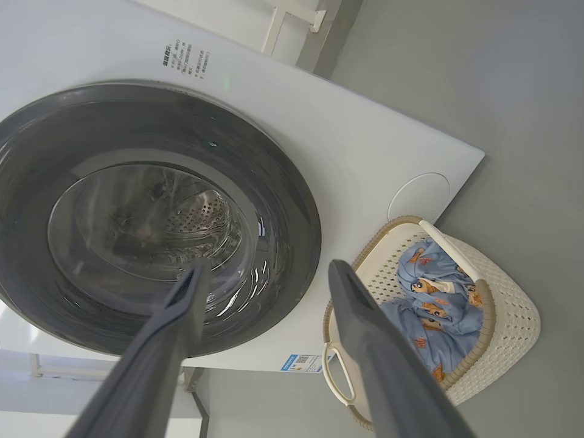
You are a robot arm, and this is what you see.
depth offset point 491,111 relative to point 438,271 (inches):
3.6
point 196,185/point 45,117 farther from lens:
point 196,185
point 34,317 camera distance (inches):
15.5
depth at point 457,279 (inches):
16.3
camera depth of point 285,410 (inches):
33.7
